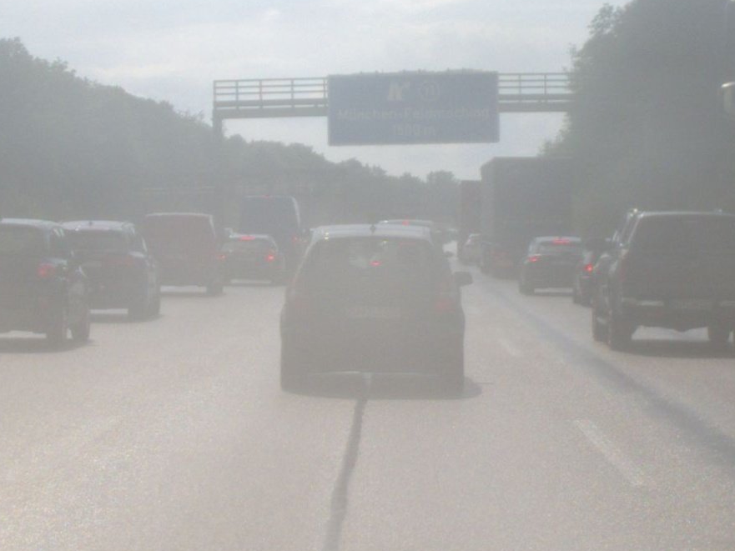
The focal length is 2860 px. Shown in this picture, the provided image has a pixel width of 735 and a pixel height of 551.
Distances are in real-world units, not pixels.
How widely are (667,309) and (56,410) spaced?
13109mm

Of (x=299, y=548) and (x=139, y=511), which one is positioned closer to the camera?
(x=299, y=548)

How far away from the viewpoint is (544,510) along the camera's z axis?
1582 centimetres

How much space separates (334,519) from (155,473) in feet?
9.93

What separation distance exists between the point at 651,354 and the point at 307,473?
58.4 feet

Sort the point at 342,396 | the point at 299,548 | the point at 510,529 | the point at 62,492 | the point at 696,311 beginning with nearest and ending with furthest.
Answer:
1. the point at 299,548
2. the point at 510,529
3. the point at 62,492
4. the point at 342,396
5. the point at 696,311

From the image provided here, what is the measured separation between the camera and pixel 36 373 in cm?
2963

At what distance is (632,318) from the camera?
3567 centimetres

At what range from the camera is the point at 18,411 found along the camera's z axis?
78.6ft

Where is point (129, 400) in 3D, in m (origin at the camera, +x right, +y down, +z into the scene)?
(-2.12, 1.11, 25.46)

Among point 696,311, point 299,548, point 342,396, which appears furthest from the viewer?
point 696,311

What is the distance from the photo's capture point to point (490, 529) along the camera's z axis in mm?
14757

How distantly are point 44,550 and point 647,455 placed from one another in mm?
6974

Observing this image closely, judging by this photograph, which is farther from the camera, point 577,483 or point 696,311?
point 696,311

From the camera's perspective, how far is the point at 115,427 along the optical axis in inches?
860

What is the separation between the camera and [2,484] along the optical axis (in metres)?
17.1

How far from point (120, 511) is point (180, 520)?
69 cm

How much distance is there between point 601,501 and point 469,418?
23.8 feet

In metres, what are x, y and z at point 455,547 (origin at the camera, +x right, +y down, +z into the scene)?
(0.42, 1.29, 13.68)

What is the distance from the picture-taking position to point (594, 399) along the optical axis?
85.1 feet

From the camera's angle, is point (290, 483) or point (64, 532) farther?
point (290, 483)

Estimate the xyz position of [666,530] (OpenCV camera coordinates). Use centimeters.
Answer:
(153, 129, 1461)

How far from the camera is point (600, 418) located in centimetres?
2351
